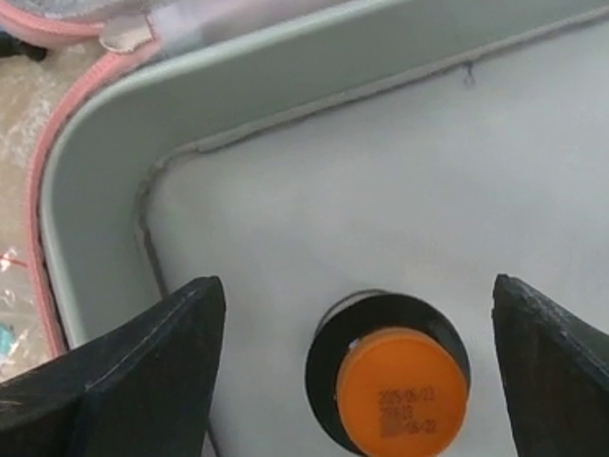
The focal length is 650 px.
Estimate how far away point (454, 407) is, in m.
0.140
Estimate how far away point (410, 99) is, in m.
0.247
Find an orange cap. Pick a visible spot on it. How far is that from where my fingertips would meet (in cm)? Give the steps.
Where the fingertips would meet: pixel (357, 292), depth ≈ 14.9 cm
Orange cap: pixel (400, 384), depth ≈ 14.0 cm
Ahead = object depth - fingertip depth = 14.0 - 14.9 = -0.9 cm
Right of the fingertips ≈ 0.9 cm
Down from the fingertips ≈ 1.9 cm
Distance = √(ahead² + right² + down²) = √((-0.9)² + 0.9² + 1.9²) = 2.3 cm
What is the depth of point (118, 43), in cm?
16.8
